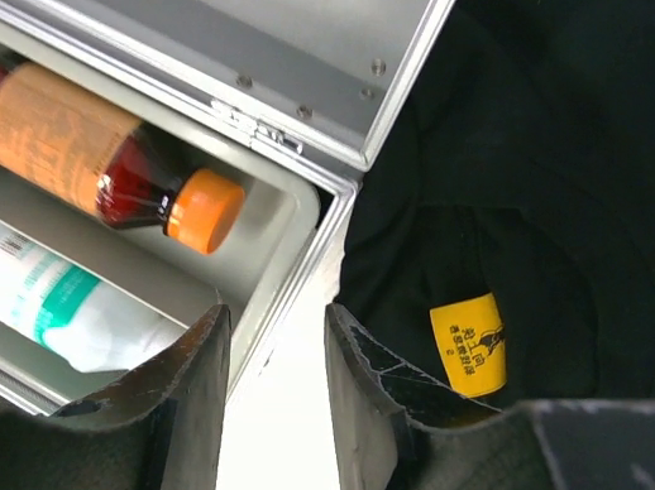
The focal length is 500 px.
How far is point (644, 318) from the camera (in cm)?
21.6
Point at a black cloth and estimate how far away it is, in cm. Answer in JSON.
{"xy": [526, 181], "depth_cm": 21.4}
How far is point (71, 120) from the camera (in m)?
0.165
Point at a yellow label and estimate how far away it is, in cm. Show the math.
Location: (469, 337)
Endpoints: (461, 302), (485, 392)
Size in the image = sqrt((485 - 461)^2 + (392 - 302)^2) = 93 px
Actual size ≈ 4.4 cm
Depth = focal length * actual size / size in the image = 500 * 4.4 / 93 = 23.7 cm
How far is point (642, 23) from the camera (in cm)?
19.0
